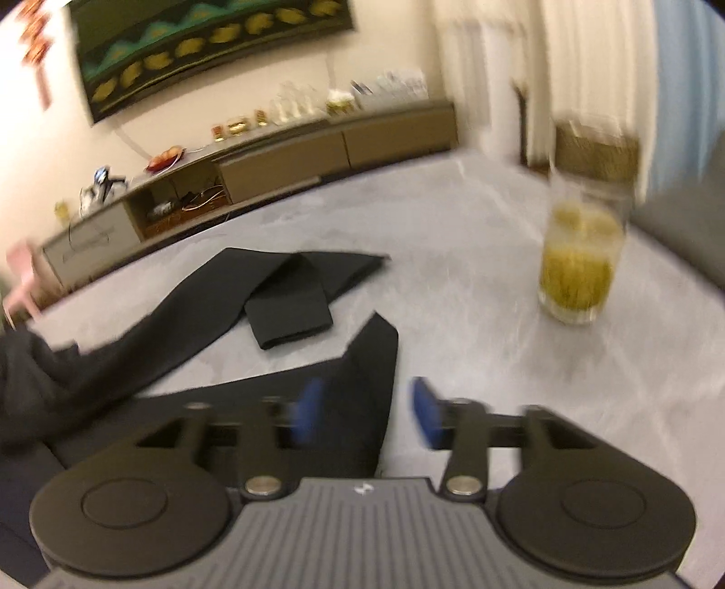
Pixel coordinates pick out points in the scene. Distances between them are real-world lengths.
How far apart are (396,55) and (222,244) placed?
5.717 feet

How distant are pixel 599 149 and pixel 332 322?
25.3cm

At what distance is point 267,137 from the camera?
4.398ft

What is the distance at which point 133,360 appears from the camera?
282 mm

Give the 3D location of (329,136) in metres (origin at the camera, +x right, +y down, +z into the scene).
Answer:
(-0.157, -0.803, 1.393)

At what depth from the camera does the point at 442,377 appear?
0.793 feet

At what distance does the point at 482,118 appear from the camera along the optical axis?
149.9 centimetres

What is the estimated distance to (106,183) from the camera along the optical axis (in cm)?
123.8

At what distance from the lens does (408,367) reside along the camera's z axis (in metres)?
0.253

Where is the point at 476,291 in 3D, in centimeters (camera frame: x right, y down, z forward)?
(10.5, -1.9, 30.2)

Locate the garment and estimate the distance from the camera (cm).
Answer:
(150, 331), 29.8 cm

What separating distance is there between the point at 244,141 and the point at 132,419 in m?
1.440

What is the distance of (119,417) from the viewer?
0.254m

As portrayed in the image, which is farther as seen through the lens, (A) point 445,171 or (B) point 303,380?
(A) point 445,171

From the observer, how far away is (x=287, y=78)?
56.79 inches

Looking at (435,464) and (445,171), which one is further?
(445,171)

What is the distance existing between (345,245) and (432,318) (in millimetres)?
165

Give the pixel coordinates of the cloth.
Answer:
[363,385]
